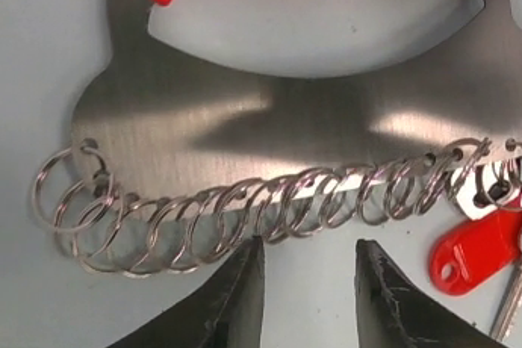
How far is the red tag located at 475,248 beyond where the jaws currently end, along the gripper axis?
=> 2.9 cm
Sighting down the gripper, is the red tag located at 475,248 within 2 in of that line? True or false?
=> false
